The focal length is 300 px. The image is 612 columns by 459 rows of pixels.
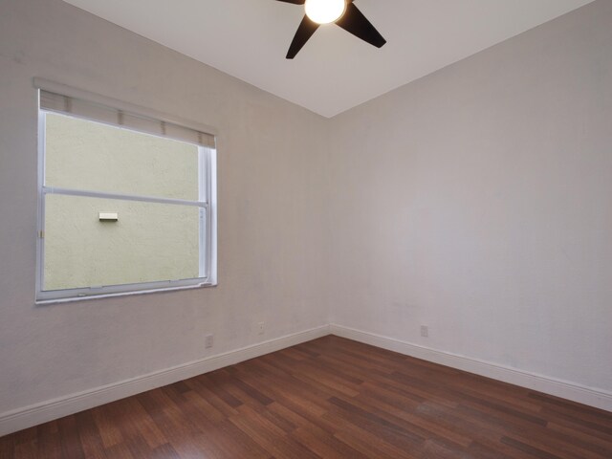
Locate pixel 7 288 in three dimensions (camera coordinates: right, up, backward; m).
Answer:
(-1.92, -0.38, -1.90)

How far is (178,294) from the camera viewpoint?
2648 millimetres

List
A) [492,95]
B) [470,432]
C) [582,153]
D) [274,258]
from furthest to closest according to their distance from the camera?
[274,258] → [492,95] → [582,153] → [470,432]

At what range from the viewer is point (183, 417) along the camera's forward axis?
2064mm

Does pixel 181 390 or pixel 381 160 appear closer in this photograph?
pixel 181 390

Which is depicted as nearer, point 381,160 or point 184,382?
point 184,382

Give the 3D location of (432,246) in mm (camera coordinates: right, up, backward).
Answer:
(1305, -172, -3053)

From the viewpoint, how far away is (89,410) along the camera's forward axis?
2.13 m

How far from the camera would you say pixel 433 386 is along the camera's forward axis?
2488 millimetres

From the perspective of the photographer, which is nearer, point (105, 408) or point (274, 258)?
point (105, 408)

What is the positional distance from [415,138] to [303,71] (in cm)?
138

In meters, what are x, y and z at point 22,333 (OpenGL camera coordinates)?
(-1.85, -0.68, -1.94)

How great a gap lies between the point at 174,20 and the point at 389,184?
2.56 m

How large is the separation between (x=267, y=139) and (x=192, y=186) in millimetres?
1024

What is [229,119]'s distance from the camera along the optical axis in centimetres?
307

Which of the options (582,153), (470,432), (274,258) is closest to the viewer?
(470,432)

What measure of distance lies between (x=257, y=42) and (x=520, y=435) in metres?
3.50

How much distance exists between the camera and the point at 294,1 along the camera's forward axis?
184 centimetres

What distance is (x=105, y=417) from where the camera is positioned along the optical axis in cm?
206

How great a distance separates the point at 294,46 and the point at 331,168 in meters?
2.07

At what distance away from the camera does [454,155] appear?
292 cm

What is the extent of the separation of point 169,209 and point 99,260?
2.30ft

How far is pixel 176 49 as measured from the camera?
2.69m
